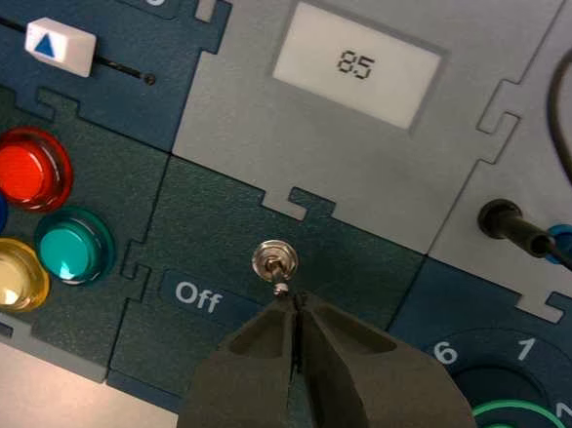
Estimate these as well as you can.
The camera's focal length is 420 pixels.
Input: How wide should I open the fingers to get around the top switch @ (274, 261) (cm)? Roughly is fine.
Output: 2 centimeters
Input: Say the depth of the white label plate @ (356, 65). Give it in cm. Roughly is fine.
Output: 13 centimeters
